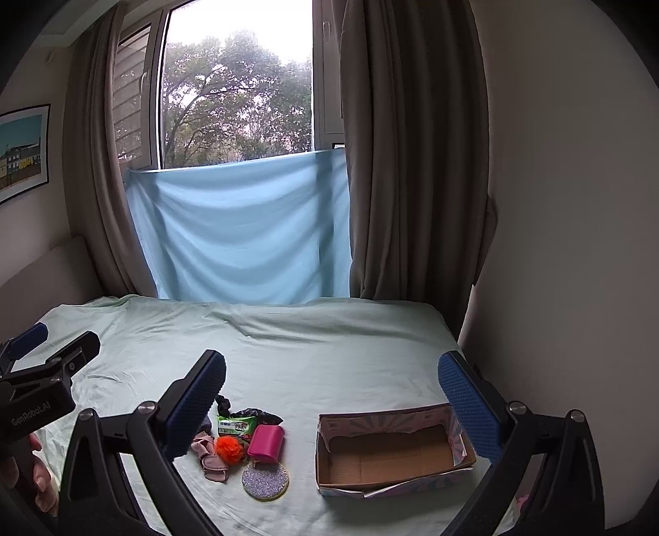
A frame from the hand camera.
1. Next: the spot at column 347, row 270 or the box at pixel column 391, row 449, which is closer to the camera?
The closer one is the box at pixel column 391, row 449.
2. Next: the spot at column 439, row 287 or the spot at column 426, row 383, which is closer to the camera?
The closer one is the spot at column 426, row 383.
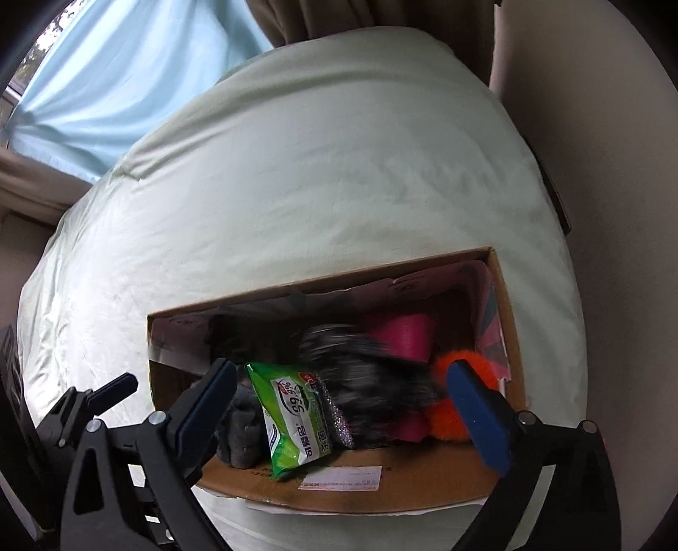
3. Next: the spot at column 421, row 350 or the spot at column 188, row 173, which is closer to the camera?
The closer one is the spot at column 421, row 350.
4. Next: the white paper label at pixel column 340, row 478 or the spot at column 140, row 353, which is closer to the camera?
The closer one is the white paper label at pixel column 340, row 478.
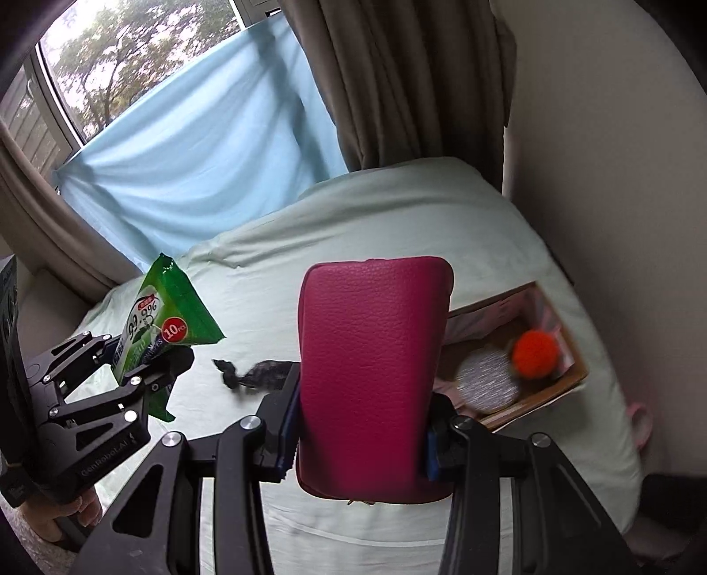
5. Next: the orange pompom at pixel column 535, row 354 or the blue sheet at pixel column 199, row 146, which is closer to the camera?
The closer one is the orange pompom.
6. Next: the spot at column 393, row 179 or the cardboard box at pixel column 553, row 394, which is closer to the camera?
The closer one is the cardboard box at pixel column 553, row 394.
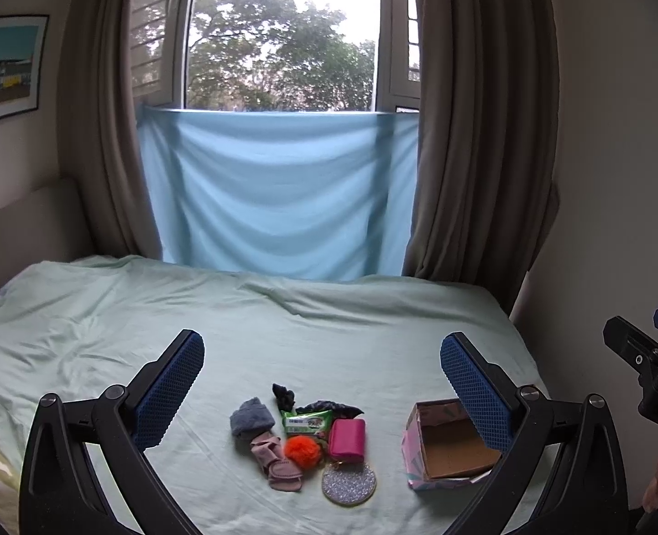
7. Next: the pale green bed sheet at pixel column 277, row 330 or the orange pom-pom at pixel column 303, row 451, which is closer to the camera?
The closer one is the orange pom-pom.
